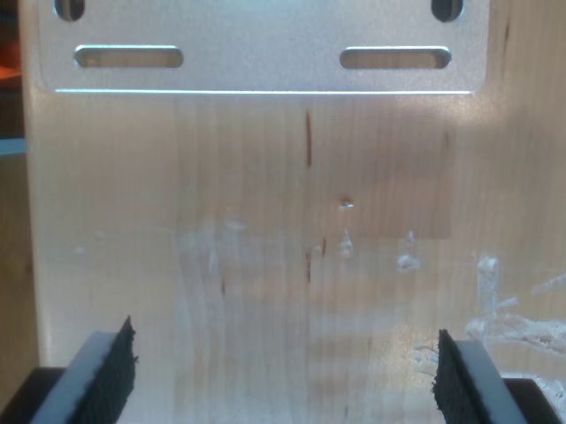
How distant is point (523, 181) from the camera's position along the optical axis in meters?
0.163

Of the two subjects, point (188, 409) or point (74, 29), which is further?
point (188, 409)

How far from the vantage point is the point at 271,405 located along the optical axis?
0.579 ft

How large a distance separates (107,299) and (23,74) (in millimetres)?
73

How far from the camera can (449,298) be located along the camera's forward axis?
17.0 centimetres

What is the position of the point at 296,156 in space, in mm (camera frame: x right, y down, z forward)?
(2, -16, 163)

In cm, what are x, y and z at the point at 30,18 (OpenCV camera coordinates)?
(-7.5, -5.6, 15.7)

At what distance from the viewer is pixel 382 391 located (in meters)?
0.175

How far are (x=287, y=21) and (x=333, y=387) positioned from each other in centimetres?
11.4

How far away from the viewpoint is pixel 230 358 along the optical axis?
17.5 cm

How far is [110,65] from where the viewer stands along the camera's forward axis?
0.520 feet

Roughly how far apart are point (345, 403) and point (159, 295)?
0.228 feet

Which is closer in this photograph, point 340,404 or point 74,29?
point 74,29

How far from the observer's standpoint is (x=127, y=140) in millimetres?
164

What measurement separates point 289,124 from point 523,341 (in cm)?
10.0

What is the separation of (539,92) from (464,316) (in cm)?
7.1

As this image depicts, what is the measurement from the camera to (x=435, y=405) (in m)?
0.176

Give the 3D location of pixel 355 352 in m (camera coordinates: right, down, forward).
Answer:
(0.021, 0.046, 0.173)

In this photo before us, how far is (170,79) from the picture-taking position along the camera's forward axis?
15.6 cm
